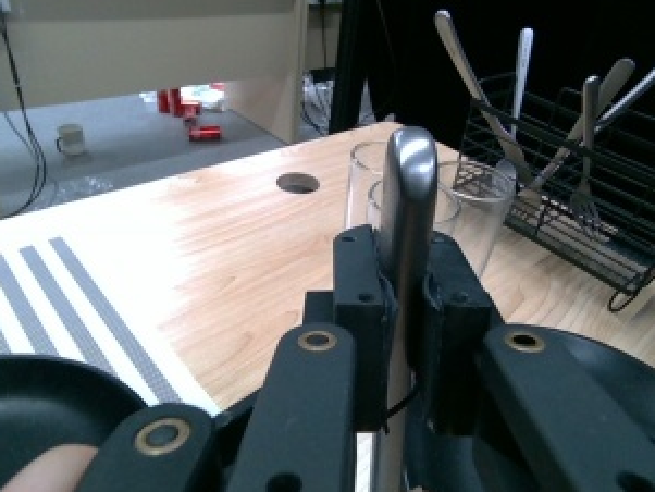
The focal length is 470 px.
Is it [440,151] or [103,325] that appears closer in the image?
[103,325]

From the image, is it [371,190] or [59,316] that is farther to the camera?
[59,316]

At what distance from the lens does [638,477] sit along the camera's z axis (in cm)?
4.7

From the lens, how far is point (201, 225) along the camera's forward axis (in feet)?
1.50

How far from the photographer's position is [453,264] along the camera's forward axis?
9.3 centimetres

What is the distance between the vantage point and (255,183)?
53.2 cm

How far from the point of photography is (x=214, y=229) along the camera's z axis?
0.46 meters

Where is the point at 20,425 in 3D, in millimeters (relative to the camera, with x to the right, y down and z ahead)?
(-170, 100, 270)

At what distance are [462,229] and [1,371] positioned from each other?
30.5 centimetres

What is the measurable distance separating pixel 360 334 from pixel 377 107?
5.667ft

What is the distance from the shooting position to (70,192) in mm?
1671

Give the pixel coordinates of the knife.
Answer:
(408,199)

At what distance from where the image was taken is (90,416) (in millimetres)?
272

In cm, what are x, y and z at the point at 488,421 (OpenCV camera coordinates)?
(2.6, 2.8, 7.5)

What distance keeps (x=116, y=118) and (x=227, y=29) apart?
0.82m

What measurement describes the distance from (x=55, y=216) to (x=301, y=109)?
1.77 meters

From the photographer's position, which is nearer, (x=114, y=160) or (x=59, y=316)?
(x=59, y=316)

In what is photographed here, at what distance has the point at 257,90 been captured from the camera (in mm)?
2230
